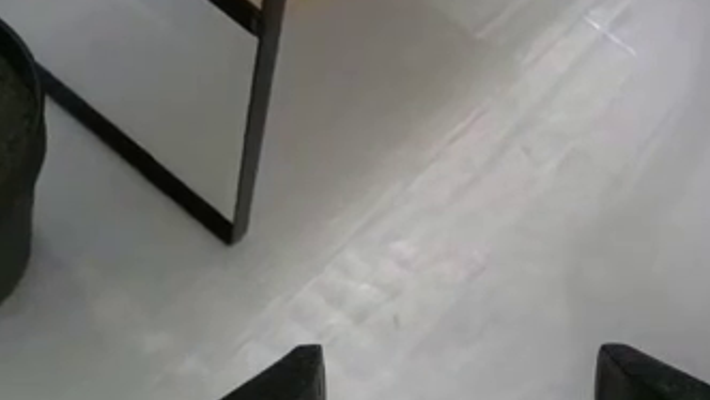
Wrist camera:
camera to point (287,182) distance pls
14.6 inches
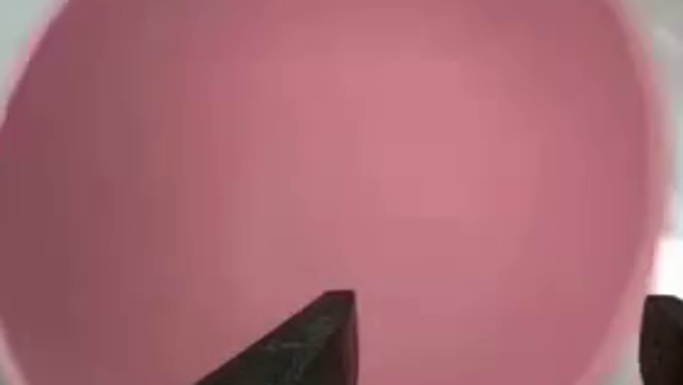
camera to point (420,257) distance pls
8.6 inches
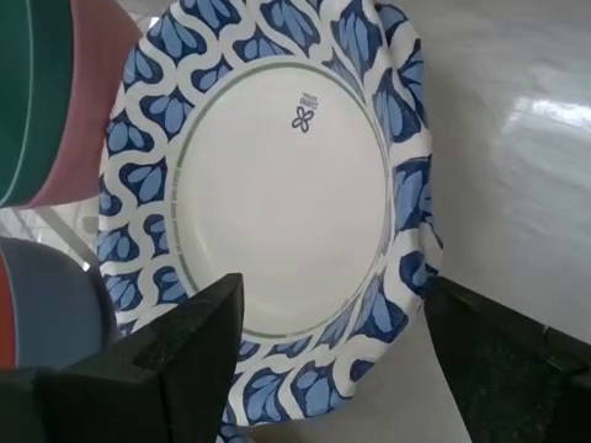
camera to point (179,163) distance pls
8.0 inches
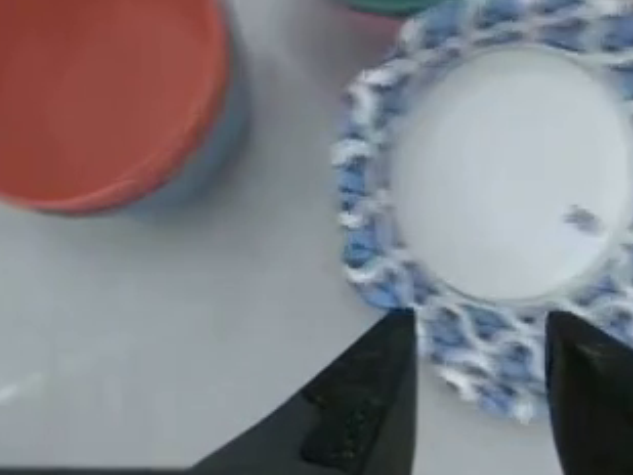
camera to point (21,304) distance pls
16.4 inches
